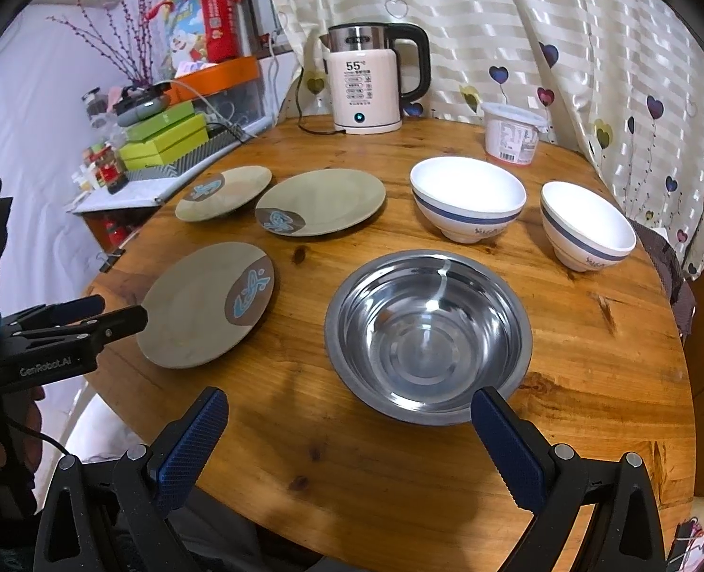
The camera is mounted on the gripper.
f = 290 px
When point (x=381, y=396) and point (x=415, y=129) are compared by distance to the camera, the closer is point (x=381, y=396).
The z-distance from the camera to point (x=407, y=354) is 7.5 in.
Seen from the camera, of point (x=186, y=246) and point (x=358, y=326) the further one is point (x=186, y=246).
